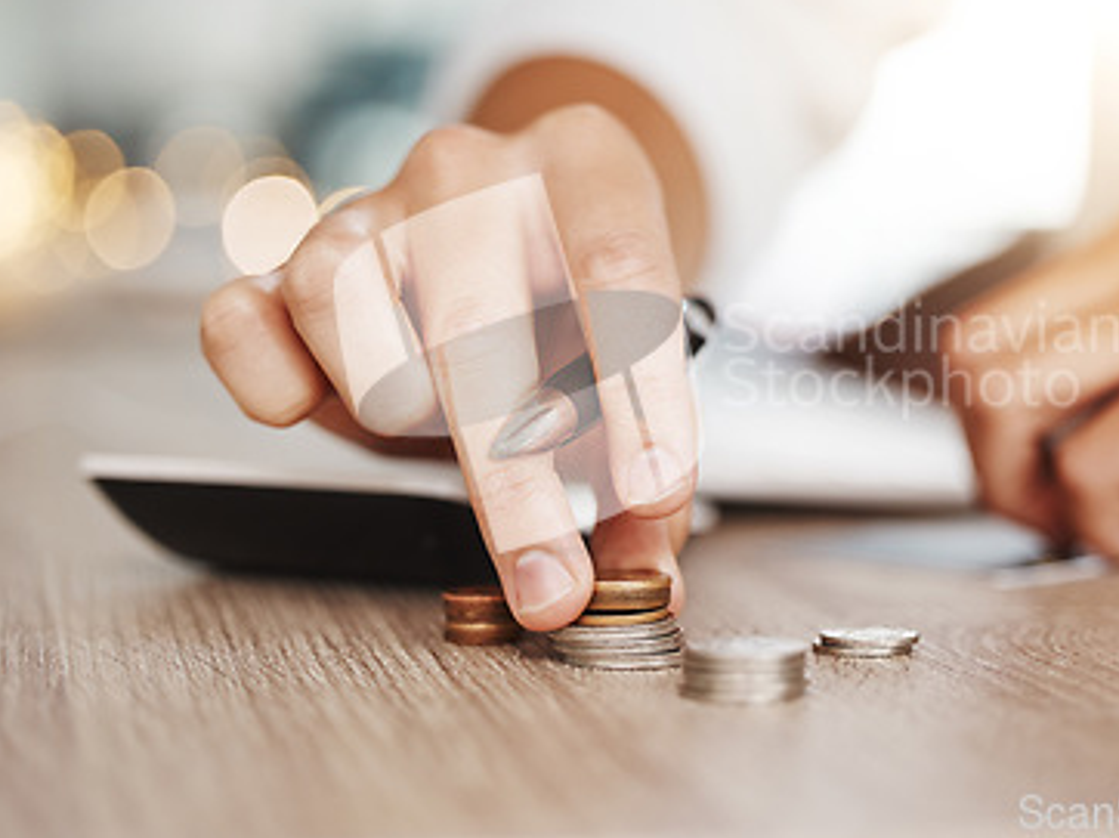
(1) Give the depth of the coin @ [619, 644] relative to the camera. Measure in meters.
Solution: approximately 0.40 meters
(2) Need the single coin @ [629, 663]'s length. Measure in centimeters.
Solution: approximately 2 centimeters
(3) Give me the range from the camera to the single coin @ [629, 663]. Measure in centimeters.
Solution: approximately 39 centimeters
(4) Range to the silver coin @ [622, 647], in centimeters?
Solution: approximately 40 centimeters
